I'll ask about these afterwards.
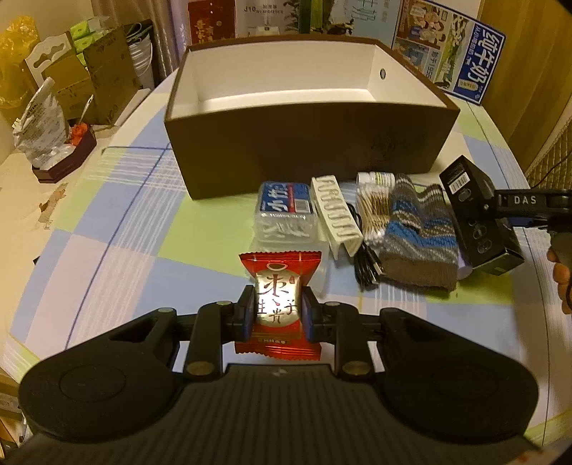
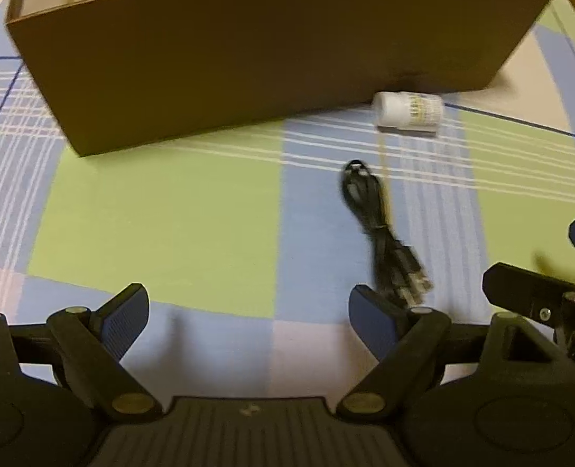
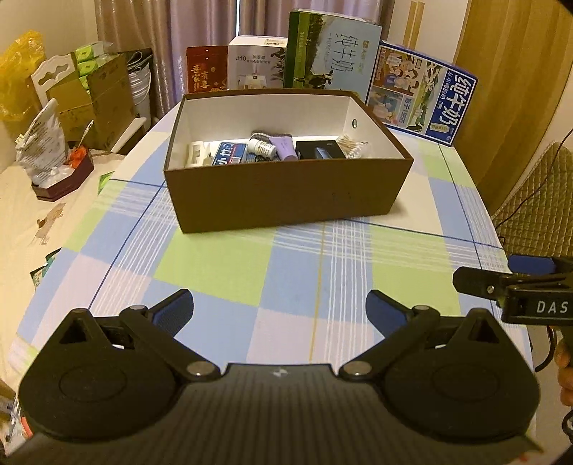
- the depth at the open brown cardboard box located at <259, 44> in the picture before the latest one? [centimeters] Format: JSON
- {"result_cm": 18.7}
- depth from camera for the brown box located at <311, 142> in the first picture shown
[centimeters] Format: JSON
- {"result_cm": 27.3}
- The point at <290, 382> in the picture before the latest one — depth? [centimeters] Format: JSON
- {"result_cm": 20.8}
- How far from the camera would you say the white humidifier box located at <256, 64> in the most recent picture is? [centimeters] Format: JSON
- {"result_cm": 53.9}
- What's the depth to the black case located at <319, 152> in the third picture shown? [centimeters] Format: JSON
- {"result_cm": 46.0}
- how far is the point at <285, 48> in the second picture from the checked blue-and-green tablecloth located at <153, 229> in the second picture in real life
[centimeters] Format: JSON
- {"result_cm": 12.9}
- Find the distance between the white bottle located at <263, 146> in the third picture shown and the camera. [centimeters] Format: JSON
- {"result_cm": 45.9}
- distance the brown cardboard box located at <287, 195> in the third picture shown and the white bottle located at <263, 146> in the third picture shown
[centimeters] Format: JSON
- {"result_cm": 14.8}
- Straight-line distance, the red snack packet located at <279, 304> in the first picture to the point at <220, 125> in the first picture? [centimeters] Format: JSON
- {"result_cm": 17.6}
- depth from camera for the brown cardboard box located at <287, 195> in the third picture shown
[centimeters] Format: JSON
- {"result_cm": 35.8}
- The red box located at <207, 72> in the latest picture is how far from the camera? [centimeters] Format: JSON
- {"result_cm": 56.6}
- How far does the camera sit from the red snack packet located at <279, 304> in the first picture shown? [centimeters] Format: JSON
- {"result_cm": 13.9}
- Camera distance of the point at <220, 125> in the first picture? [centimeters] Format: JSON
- {"result_cm": 23.5}
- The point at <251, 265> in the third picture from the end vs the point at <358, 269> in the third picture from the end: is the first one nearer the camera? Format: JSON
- {"result": true}
